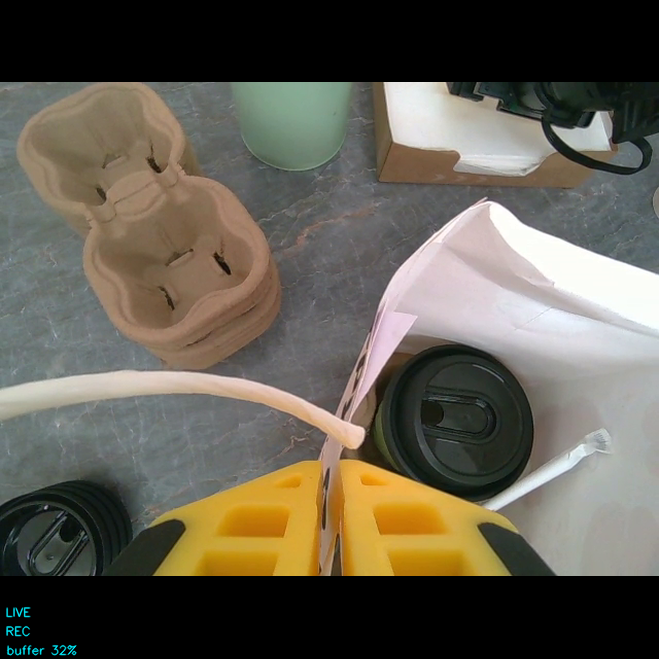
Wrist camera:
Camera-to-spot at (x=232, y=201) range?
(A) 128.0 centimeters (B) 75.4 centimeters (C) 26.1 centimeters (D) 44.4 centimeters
C
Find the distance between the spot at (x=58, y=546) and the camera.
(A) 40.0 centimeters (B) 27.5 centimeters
B
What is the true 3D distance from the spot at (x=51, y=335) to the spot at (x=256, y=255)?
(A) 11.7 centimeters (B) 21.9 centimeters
B
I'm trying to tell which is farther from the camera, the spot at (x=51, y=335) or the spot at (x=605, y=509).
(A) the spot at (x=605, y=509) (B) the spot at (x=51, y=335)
B
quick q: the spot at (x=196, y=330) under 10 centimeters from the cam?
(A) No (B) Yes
A
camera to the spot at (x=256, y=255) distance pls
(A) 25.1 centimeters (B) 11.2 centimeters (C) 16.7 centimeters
A
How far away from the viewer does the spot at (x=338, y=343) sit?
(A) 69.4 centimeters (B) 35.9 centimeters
B
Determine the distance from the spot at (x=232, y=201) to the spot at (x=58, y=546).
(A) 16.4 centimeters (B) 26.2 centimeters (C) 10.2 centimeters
B
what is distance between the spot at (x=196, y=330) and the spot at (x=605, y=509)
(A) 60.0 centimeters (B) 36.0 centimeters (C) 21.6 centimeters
C
